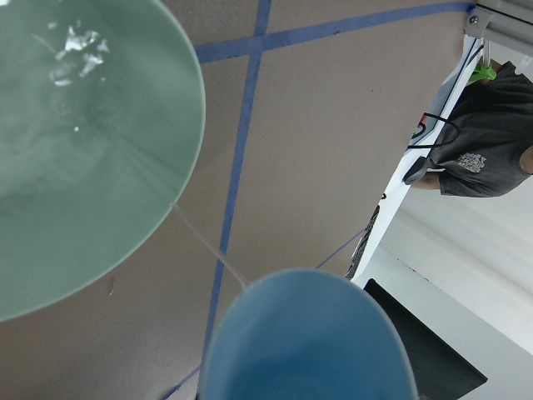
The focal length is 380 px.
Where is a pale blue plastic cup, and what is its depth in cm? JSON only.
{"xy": [310, 308], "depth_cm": 16.2}
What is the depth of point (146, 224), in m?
0.166
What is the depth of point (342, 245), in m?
0.658
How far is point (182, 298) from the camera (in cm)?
32.6
